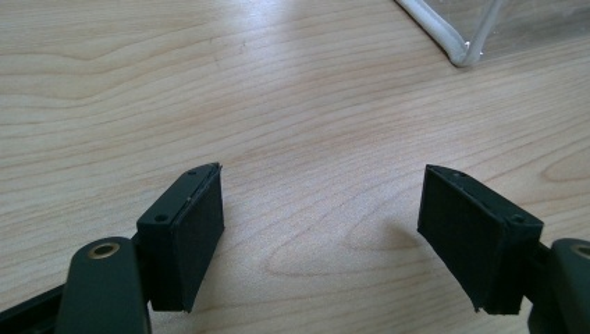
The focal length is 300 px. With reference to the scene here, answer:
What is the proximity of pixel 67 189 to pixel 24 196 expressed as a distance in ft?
0.05

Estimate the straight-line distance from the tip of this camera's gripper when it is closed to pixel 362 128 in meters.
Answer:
0.04

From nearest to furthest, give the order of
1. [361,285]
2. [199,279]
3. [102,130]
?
1. [199,279]
2. [361,285]
3. [102,130]

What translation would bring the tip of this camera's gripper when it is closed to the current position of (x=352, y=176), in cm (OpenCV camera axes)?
(1.3, -0.4, 0.5)

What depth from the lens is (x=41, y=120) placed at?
122mm

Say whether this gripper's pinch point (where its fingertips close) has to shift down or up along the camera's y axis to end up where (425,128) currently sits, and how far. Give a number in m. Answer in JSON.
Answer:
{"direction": "up", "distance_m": 0.024}

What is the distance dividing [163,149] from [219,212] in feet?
0.14

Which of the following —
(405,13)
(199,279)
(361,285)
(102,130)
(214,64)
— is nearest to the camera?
(199,279)

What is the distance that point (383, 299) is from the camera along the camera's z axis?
0.10m

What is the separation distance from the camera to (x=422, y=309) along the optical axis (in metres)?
0.10

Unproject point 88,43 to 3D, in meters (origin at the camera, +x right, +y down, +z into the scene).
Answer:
(-0.102, -0.061, 0.147)

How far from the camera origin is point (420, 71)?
152mm

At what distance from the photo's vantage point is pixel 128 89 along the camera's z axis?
0.13 m

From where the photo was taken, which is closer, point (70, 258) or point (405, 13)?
point (70, 258)

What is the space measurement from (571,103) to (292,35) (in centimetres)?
14.2

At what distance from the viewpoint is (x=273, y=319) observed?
92 mm

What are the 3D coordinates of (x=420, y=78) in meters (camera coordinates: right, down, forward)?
(0.062, -0.044, 0.149)

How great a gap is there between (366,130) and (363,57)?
4.7cm

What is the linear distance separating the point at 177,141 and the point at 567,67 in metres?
0.20

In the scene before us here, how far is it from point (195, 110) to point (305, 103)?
48 mm

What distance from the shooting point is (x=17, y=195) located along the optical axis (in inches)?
4.18

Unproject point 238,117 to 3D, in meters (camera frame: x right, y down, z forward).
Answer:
(-0.024, -0.021, 0.130)

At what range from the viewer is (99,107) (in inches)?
5.02

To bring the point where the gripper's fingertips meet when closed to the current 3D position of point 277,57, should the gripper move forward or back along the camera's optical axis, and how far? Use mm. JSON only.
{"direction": "forward", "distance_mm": 37}

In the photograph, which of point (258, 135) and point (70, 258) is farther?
point (258, 135)

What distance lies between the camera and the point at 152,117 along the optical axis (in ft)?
0.42
